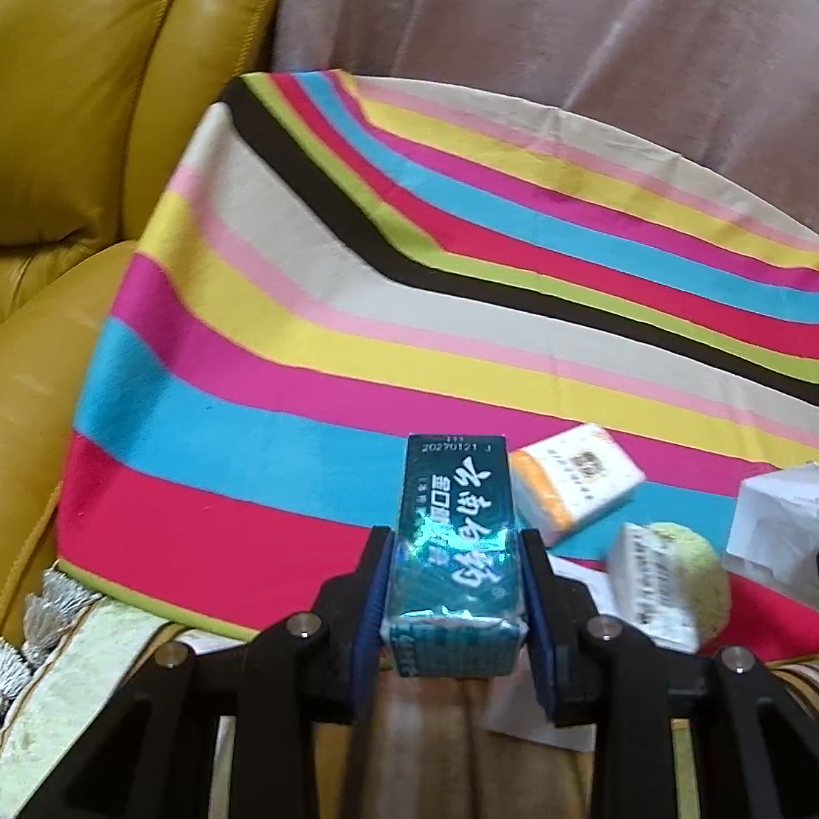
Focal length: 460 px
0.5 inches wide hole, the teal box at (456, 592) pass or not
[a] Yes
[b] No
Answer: b
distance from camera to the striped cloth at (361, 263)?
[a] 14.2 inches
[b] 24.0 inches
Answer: a
